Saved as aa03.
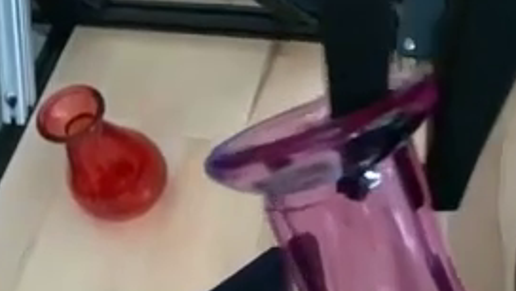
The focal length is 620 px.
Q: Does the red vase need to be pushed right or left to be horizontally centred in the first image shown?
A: Right
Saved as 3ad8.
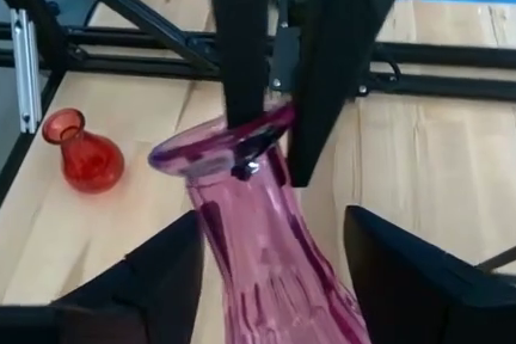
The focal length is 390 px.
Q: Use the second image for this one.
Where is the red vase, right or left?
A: Left
